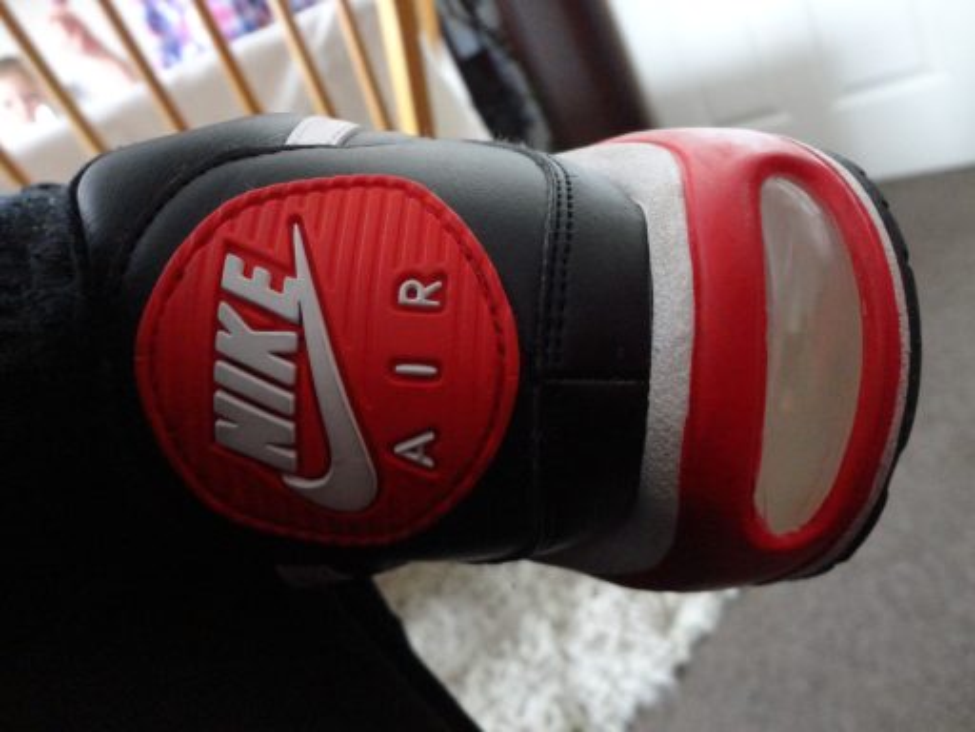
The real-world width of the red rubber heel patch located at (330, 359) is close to 2.4 inches.
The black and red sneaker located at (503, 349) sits 9.3 inches from the camera.
